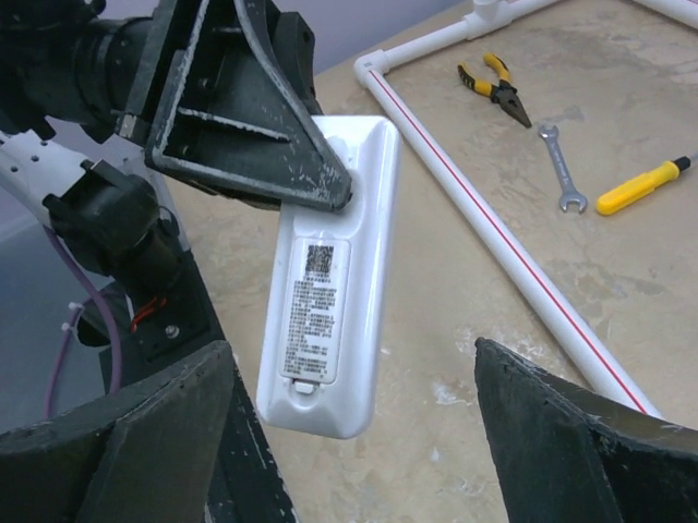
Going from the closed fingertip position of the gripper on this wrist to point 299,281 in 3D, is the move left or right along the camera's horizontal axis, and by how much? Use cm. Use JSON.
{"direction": "left", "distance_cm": 2.1}

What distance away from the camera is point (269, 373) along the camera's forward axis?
191mm

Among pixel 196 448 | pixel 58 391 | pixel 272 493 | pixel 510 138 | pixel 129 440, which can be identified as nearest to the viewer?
pixel 129 440

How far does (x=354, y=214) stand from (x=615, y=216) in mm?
346

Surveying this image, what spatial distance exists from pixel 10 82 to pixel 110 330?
28.4cm

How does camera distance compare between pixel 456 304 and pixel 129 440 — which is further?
pixel 456 304

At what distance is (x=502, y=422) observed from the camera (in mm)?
116

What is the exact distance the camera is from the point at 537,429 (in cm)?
9.5

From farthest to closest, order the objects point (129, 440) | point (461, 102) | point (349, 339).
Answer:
point (461, 102) > point (349, 339) > point (129, 440)

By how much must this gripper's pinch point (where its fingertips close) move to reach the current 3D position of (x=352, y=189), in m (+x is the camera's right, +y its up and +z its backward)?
(0.001, 0.057, -0.041)

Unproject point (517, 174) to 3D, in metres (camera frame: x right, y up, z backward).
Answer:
(0.178, 0.091, -0.497)

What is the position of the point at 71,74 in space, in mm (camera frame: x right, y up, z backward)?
(-139, 94, -239)

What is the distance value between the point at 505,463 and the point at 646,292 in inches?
13.20

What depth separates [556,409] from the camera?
87 mm

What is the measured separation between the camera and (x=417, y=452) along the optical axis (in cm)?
34.8

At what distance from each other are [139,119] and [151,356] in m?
0.331

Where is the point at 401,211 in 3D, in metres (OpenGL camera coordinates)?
(0.057, 0.053, -0.506)

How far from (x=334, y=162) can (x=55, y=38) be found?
0.529ft

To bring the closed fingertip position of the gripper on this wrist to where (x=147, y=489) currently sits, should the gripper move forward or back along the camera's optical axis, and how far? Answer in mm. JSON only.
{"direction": "back", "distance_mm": 60}

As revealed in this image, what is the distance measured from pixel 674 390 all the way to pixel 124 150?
0.735 meters

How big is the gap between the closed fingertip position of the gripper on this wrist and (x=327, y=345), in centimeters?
3.7

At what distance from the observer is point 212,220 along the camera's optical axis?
22.92 inches

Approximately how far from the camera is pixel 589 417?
8.2 cm

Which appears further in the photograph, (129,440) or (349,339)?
(349,339)

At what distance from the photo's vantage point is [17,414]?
470mm

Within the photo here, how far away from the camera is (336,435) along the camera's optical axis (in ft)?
0.611
